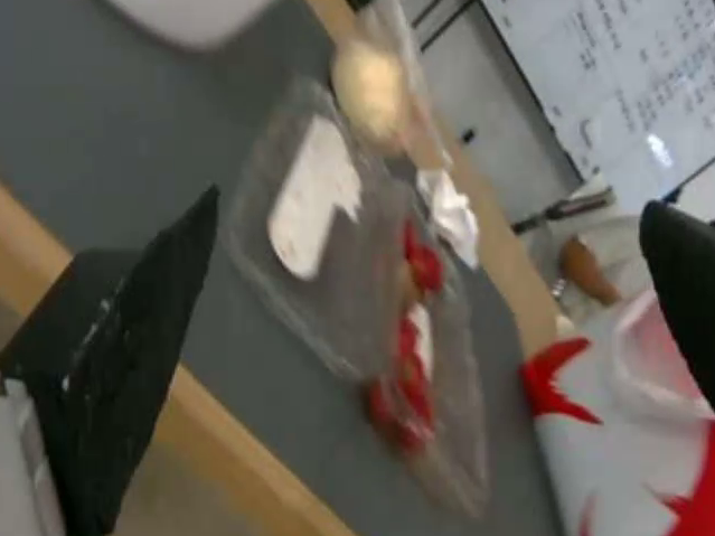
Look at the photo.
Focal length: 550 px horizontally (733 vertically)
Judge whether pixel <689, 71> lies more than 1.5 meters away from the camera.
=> yep
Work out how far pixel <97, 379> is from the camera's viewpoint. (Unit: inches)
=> 3.2 inches
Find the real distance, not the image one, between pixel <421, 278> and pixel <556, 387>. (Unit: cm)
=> 21.2 centimeters
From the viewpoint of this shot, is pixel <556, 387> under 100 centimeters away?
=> yep
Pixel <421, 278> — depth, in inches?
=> 17.2 inches
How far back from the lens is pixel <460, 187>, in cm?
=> 76.4 centimeters
